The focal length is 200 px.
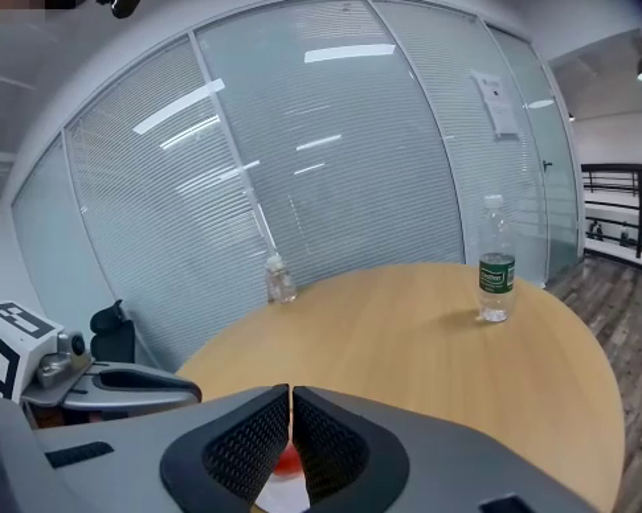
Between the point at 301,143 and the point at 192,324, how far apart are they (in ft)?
3.586

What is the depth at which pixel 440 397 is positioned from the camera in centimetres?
21.8

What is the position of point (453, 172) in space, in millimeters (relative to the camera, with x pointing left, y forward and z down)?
(-734, 1012, -477)

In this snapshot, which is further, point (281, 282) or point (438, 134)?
point (438, 134)

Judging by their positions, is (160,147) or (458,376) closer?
(458,376)

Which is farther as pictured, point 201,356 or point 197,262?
point 197,262

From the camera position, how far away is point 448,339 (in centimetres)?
32.2

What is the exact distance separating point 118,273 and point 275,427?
53.09 inches

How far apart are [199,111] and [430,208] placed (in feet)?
4.130

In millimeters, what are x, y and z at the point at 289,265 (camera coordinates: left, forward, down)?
(153, 958, 40)

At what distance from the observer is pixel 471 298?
41.4 centimetres

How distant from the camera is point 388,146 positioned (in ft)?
3.089

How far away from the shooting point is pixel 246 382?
0.346 m

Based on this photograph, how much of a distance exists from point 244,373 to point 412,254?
973 millimetres

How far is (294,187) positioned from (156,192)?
697 millimetres

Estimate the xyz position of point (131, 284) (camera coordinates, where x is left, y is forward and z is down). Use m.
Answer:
(1.066, 0.831, 0.126)

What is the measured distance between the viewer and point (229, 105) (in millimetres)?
802

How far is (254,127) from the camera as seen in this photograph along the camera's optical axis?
2.757 feet

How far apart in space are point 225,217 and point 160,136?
1.867 ft

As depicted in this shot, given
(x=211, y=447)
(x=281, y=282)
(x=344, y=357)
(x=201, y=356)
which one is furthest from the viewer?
(x=281, y=282)

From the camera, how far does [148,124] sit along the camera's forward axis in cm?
73.9

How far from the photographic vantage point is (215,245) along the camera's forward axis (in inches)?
35.02

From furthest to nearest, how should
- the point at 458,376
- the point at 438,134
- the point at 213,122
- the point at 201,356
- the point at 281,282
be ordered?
1. the point at 438,134
2. the point at 213,122
3. the point at 281,282
4. the point at 201,356
5. the point at 458,376
